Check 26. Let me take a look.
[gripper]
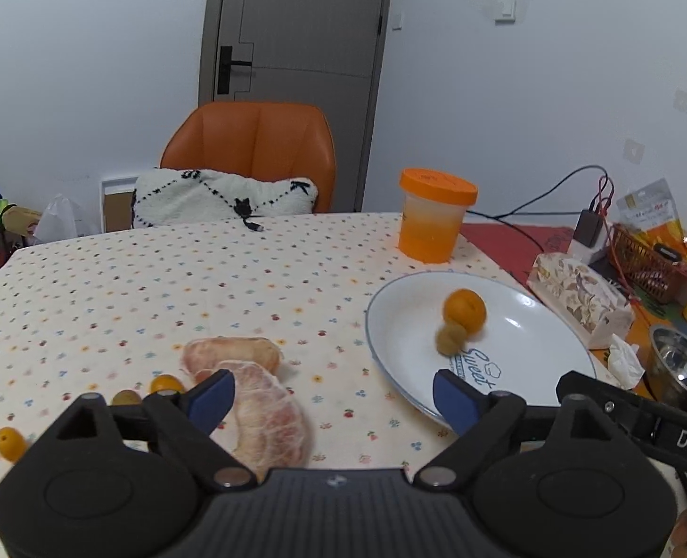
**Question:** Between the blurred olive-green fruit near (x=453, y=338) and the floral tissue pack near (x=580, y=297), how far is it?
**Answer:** about 188 mm

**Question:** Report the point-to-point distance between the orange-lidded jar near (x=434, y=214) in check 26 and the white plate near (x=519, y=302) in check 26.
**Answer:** about 151 mm

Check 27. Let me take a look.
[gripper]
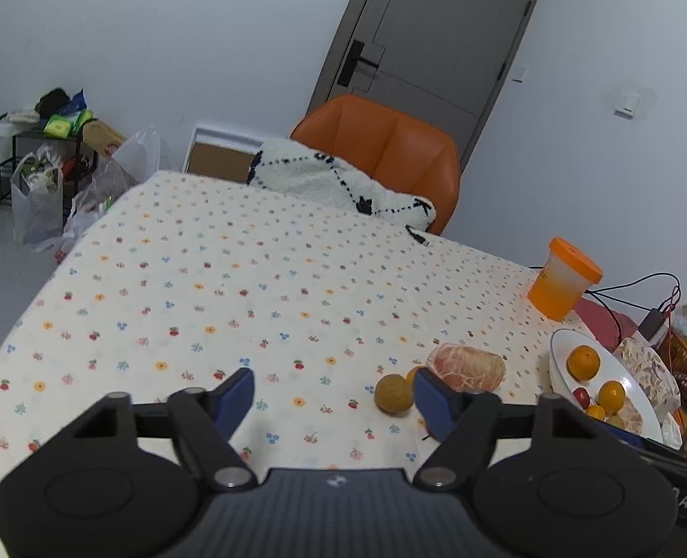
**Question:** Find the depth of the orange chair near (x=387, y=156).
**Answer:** about 928 mm

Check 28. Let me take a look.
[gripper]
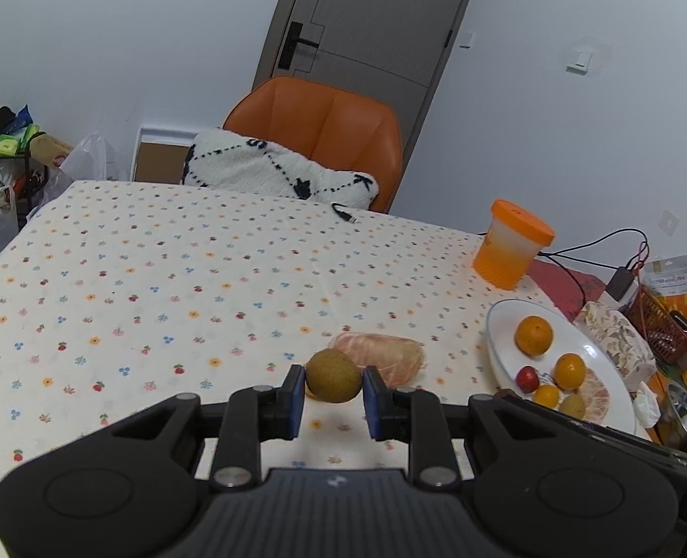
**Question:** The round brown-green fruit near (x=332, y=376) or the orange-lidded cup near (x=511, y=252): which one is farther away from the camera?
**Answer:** the orange-lidded cup

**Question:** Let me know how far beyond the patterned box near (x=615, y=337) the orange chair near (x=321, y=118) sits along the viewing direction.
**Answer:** about 505 mm

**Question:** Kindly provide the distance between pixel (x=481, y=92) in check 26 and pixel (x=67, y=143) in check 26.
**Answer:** about 1738 mm

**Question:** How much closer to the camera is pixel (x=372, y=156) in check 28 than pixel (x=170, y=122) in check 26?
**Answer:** 491 mm

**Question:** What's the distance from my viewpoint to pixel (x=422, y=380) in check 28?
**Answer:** about 268 mm

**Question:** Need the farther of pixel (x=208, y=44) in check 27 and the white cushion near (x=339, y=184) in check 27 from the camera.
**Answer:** pixel (x=208, y=44) in check 27

